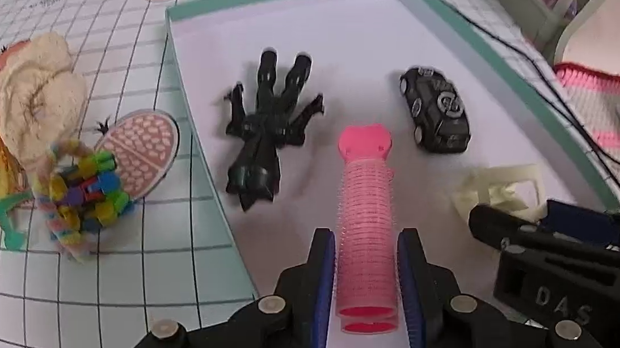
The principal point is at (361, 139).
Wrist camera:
What is the position of the multicoloured toy expressed in the camera frame? Axes: x right, y down, z forward. Answer in mm. (-136, 20, 127)
From the gripper camera's point of view, where exactly is the pink hair roller? Please answer with x, y, z in mm using the axes x right, y down, z forward. (2, 26, 142)
Assuming the axes x right, y down, z forward, what is the location of the black toy car in mm relative to the camera? (46, -20, 207)
